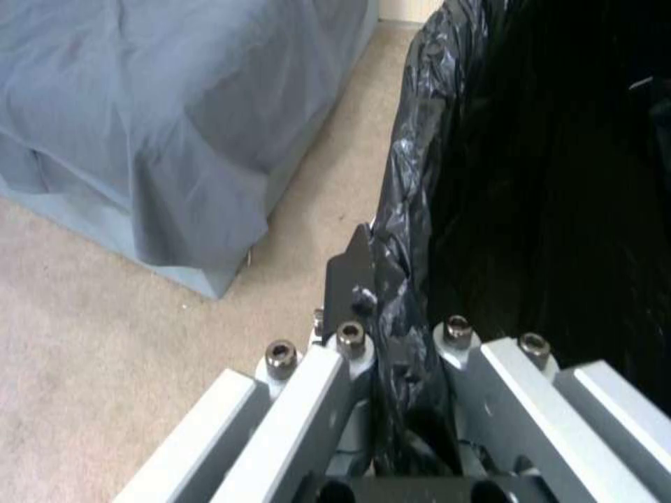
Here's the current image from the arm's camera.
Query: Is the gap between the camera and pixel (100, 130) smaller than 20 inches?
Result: Yep.
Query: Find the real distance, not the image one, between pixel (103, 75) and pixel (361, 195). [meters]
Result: 0.421 meters.
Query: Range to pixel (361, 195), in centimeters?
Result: 65.9 centimeters.
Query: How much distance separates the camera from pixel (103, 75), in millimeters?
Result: 386 millimeters.
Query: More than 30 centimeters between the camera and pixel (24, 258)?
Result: Yep.
